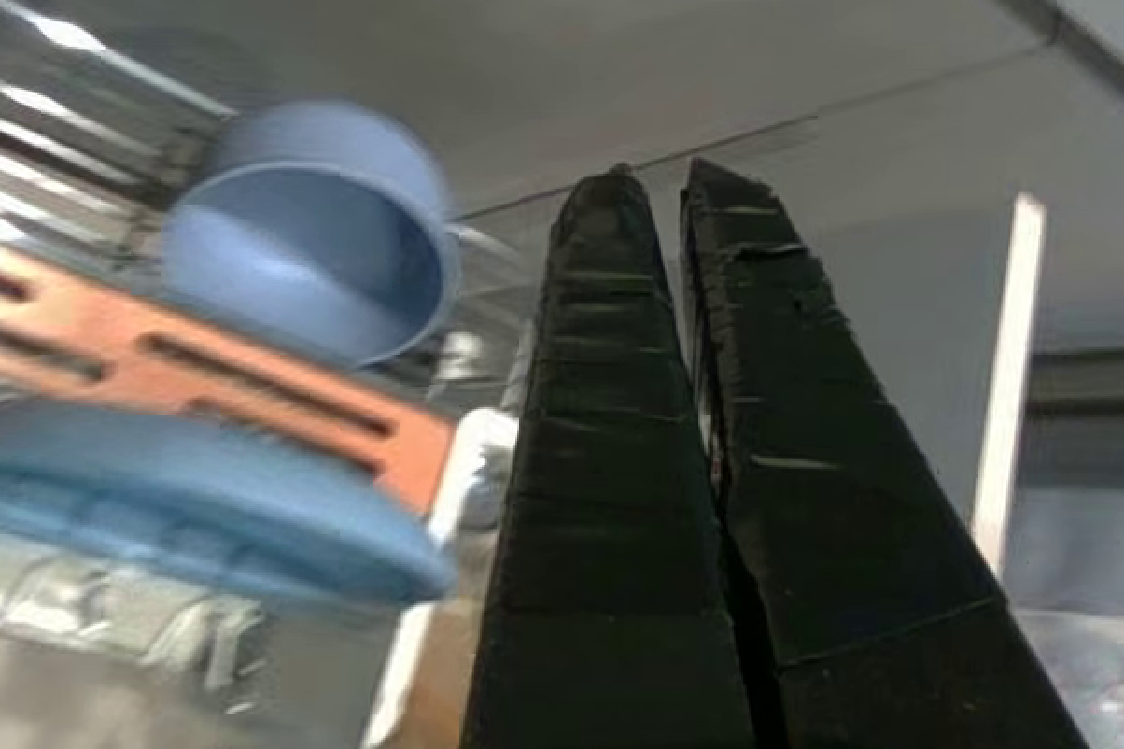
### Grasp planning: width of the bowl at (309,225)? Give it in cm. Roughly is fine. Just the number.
10

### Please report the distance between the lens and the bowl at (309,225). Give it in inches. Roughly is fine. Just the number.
19

